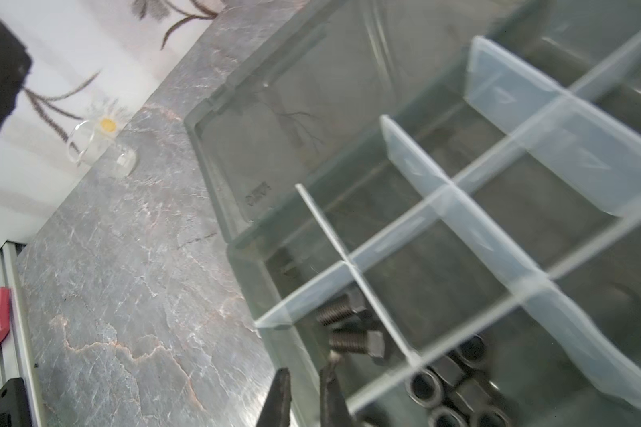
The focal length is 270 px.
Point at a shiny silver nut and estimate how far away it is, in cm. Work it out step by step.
Position in the image: (471, 396)
Endpoints: (457, 408), (484, 385)
Size in pixels = sqrt((484 - 457)^2 + (408 - 385)^2) = 35 px
Physical size: about 2.1 cm
Distance = focal length * physical size / size in pixels = 270 * 2.1 / 35 = 16.2 cm
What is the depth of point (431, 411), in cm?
17.6
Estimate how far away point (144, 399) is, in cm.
26.0
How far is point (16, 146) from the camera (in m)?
0.382
